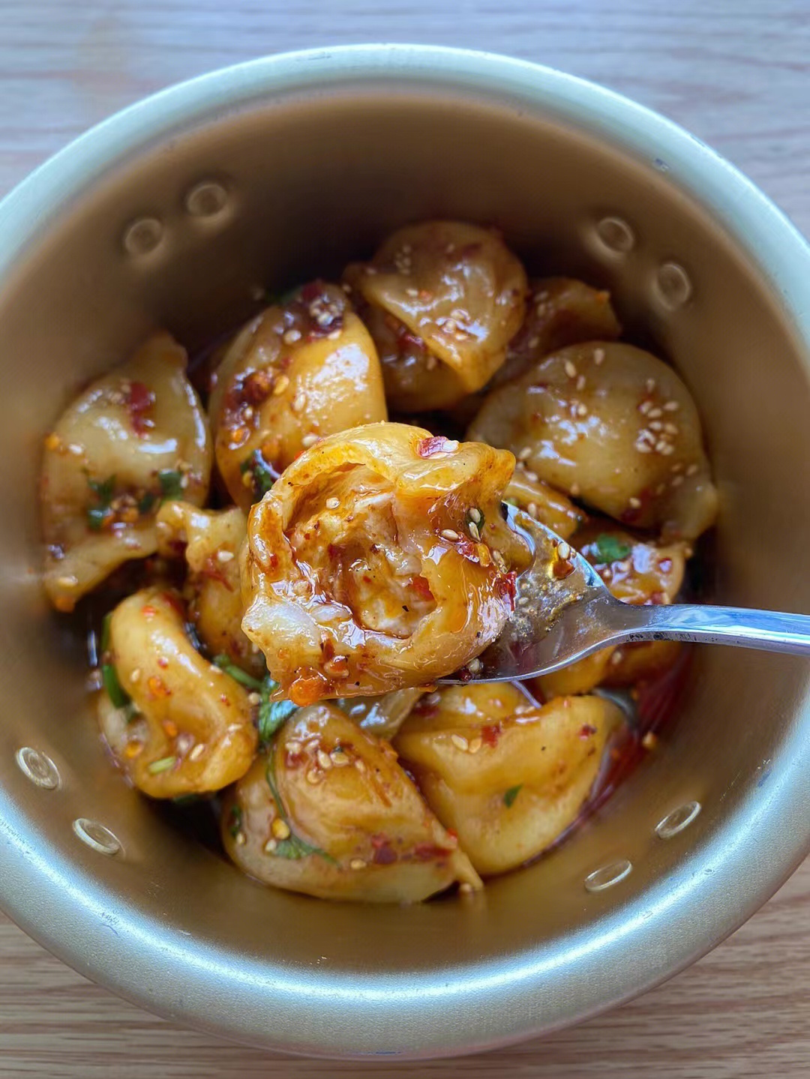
What's the grasp width for the dumpling seen at 379,563?
Answer: 1.7 inches.
Estimate the true distance between the chopped green herb seen at 292,838 and the dumpling seen at 379,563.
Answer: 2.1 inches.
